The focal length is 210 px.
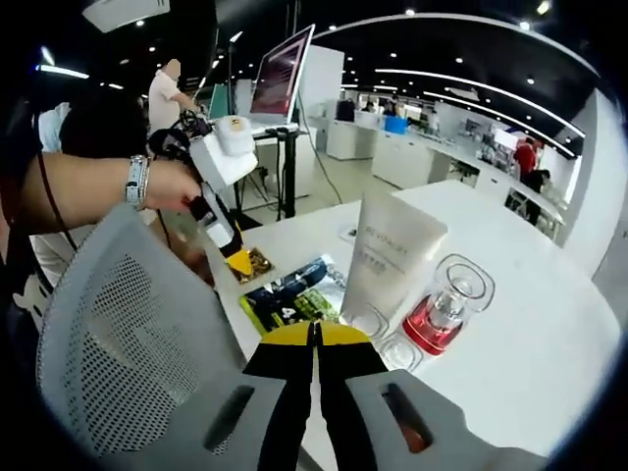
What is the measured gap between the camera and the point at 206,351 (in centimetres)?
17.6

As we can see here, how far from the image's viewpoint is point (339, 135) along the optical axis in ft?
10.972

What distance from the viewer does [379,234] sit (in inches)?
4.89

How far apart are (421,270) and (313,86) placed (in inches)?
174.46

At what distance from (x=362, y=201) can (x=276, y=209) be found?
6.190 ft

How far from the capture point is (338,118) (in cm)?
337.8

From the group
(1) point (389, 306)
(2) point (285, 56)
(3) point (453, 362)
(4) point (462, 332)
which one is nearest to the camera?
(1) point (389, 306)

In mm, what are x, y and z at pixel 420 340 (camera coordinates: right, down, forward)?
(63, 65, 101)

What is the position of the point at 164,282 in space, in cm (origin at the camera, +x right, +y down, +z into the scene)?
(-16.8, 5.6, 18.0)

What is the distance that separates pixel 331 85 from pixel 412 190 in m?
4.040

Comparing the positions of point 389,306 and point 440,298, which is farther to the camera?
point 389,306

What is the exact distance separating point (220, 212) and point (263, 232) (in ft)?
0.570

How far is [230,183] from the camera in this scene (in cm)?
21.4

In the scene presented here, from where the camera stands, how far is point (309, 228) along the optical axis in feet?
1.372

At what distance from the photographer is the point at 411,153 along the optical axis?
238.7 centimetres

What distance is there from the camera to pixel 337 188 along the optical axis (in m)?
2.508

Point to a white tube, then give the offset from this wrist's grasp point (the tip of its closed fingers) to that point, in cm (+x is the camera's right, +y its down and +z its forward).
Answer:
[391, 263], offset (3.5, -3.6, -0.8)

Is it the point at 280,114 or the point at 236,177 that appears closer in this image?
the point at 236,177
